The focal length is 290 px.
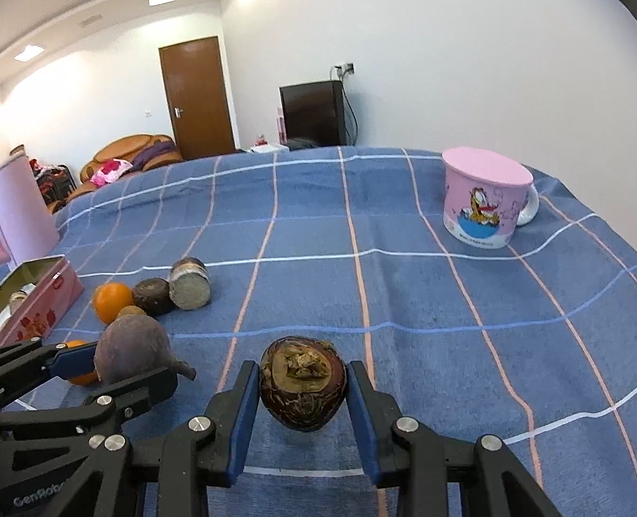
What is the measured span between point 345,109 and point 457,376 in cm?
164.8

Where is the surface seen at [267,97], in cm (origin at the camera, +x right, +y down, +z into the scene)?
(-48.2, -165.9, 258.1)

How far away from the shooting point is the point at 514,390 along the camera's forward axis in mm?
132

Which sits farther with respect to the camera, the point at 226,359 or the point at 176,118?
the point at 176,118

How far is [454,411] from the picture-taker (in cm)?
12.7

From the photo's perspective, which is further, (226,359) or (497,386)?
(226,359)

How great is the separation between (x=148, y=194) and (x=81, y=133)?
416.5cm

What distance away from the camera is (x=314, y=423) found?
99mm

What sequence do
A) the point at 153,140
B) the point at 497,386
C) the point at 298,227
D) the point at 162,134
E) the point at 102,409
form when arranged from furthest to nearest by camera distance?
the point at 162,134, the point at 153,140, the point at 298,227, the point at 497,386, the point at 102,409

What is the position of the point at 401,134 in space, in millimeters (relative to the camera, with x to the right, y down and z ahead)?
(403, -609, 1280)

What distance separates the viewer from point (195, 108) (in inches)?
139.48

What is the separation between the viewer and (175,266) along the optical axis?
21.8 centimetres

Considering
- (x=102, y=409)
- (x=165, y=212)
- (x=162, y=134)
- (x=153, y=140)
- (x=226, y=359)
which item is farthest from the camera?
(x=162, y=134)

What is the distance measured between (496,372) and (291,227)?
247 millimetres

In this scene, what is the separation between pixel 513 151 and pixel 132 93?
4.327 m

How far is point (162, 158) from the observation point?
286.6 cm

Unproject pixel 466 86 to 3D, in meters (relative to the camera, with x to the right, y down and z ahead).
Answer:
(0.561, -0.665, 0.847)

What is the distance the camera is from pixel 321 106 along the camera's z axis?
1.528 meters

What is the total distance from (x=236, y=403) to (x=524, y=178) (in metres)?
0.304

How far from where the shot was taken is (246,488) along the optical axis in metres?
0.101

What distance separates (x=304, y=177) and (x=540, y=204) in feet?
0.998

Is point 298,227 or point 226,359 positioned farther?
point 298,227

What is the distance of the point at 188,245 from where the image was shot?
30.5 cm
